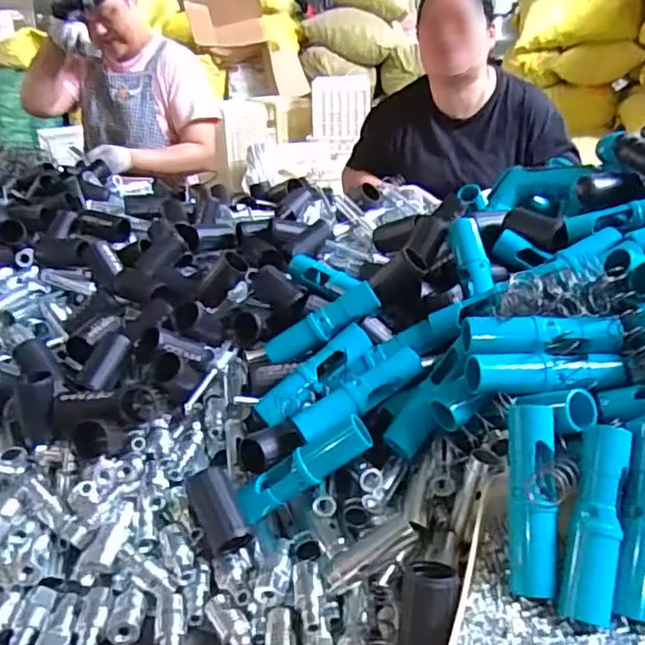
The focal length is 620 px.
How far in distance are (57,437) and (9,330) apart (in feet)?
0.59

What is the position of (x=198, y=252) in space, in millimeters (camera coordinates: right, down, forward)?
(-157, -88, 792)

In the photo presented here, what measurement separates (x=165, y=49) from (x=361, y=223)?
1204mm

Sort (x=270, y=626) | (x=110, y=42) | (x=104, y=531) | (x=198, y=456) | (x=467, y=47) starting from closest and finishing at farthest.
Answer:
(x=270, y=626) → (x=104, y=531) → (x=198, y=456) → (x=467, y=47) → (x=110, y=42)

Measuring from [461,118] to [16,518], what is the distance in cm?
132.0

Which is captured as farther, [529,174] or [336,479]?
[529,174]

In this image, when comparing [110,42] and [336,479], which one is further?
[110,42]

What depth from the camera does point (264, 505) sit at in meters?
0.52

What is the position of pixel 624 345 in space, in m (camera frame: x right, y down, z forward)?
(0.232, 0.017, 0.481)

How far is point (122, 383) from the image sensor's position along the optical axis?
2.041 ft

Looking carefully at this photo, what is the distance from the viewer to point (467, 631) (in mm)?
373

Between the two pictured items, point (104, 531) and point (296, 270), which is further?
point (296, 270)

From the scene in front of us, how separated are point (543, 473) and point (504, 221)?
33.1 cm

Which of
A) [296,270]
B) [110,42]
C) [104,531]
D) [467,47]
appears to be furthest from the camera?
[110,42]

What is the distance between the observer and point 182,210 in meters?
0.84

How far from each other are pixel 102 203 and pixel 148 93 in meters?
0.87

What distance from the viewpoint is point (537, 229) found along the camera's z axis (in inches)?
25.21

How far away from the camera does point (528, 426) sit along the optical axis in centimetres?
41.9

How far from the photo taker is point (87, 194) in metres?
0.97

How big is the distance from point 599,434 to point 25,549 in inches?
16.52

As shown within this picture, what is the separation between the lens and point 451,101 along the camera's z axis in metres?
1.47

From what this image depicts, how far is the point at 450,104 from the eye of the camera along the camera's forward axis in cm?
147.7

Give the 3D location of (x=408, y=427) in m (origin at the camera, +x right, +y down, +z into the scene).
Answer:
(0.069, 0.084, 0.499)
